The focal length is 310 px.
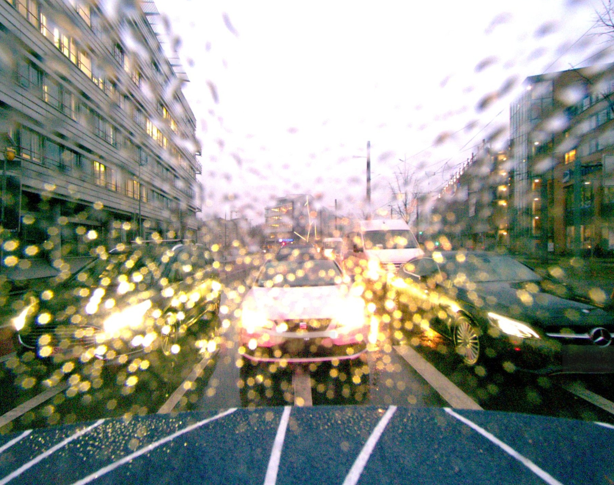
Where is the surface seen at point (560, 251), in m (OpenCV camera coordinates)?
(39.66, 1.46, 51.35)

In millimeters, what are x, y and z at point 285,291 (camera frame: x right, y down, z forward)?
(-422, 938, 5873)

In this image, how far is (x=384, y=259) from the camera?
32.1 feet

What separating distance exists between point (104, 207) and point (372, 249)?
18.9 m

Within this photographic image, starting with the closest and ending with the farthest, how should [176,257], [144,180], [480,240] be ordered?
[176,257] < [144,180] < [480,240]

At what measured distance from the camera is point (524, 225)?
183 ft

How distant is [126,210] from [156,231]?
9.70 metres

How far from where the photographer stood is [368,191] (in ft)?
80.3

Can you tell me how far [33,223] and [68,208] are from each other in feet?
9.00

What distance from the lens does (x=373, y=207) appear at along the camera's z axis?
28383mm

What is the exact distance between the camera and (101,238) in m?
22.0

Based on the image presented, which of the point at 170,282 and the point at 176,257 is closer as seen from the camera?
the point at 170,282

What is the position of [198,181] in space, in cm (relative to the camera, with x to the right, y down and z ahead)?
(-1749, -966, 4894)

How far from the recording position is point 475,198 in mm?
78625

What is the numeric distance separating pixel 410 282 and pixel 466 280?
3.02 feet

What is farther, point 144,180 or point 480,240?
point 480,240

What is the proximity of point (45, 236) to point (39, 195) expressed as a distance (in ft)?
9.48

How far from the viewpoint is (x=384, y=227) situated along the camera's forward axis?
11222 mm

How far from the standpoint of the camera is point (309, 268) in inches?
211

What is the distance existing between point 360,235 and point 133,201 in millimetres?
21305

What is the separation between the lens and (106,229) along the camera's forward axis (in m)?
21.9

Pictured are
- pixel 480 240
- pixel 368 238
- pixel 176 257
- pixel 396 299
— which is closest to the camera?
pixel 176 257

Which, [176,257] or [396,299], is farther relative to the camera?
[396,299]
